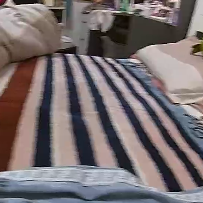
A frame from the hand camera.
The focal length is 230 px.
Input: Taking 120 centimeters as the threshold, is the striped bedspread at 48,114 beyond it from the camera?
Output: No.
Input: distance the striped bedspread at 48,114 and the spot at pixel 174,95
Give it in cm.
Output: Around 45.2 centimeters, point to point.
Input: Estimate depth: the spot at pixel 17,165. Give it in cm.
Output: It's about 30.8 centimeters away.
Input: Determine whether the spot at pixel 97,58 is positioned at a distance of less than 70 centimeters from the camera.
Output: No.
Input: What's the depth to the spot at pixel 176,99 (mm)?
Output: Looks like 741 millimeters.
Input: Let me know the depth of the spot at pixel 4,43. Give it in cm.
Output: 70.4 centimeters from the camera.
